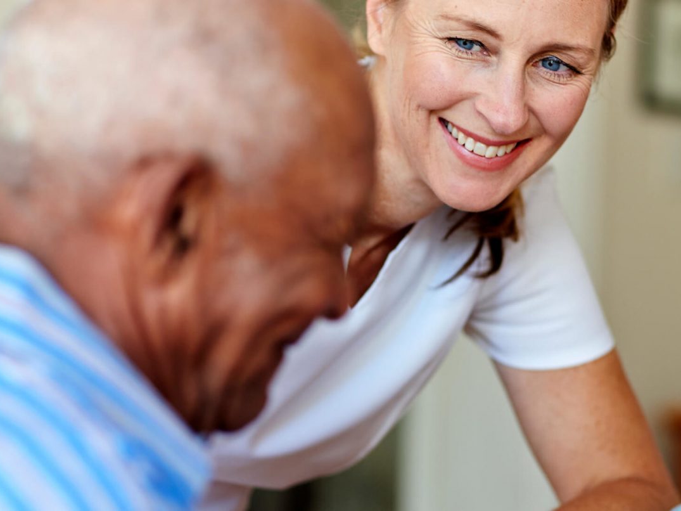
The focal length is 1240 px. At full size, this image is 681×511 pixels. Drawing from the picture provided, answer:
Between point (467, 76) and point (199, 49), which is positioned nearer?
point (199, 49)

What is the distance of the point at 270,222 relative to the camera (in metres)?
0.59

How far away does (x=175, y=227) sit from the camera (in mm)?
599

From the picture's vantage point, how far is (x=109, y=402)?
1.96 feet

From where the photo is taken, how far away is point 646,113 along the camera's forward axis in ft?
11.1

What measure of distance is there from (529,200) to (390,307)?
0.23 metres

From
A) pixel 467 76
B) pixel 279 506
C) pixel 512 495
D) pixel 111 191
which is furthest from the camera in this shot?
pixel 279 506

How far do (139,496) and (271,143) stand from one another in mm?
176

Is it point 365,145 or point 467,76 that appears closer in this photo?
point 365,145

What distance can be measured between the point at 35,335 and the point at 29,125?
99 millimetres

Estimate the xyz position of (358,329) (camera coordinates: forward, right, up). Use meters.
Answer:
(1.40, 0.02, -0.08)

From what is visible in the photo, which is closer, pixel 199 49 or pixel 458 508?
pixel 199 49

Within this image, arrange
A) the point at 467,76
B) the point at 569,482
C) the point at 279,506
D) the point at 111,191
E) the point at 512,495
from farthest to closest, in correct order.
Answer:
the point at 279,506, the point at 512,495, the point at 569,482, the point at 467,76, the point at 111,191

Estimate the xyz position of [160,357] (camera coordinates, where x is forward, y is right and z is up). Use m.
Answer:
(0.61, -0.09, -0.05)

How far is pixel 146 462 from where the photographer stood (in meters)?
0.60

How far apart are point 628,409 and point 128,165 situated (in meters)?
1.05

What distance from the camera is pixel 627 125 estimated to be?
3294 millimetres

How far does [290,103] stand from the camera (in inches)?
23.2

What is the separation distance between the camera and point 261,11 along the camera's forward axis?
1.99ft

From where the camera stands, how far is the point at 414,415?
3307 mm

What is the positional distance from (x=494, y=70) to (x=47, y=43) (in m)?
0.63

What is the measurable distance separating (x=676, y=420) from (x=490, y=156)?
2.33m

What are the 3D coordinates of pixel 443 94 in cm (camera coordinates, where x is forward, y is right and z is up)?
(120, 10, 16)
